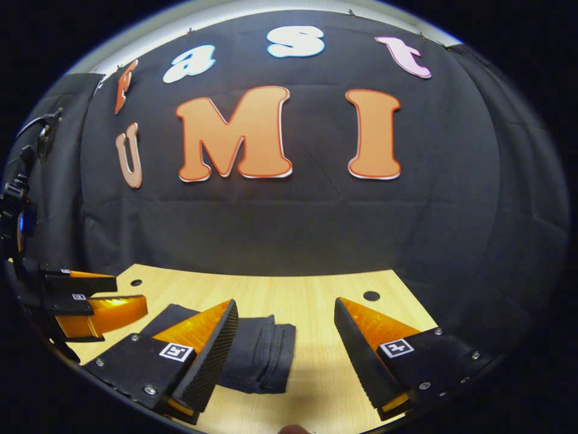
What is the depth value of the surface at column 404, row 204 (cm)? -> The surface at column 404, row 204 is at a depth of 54.5 cm.
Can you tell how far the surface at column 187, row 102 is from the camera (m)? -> The depth of the surface at column 187, row 102 is 0.454 m.
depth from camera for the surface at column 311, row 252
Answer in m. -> Along the camera's viewing axis, the surface at column 311, row 252 is 0.637 m out.
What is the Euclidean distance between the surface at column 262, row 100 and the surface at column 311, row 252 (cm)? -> The estimated distance from the surface at column 311, row 252 to the surface at column 262, row 100 is 56.1 cm.
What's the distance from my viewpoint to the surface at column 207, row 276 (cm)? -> From where the picture was taken, the surface at column 207, row 276 is about 66.8 cm away.
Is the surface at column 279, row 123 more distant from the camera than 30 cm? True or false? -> true
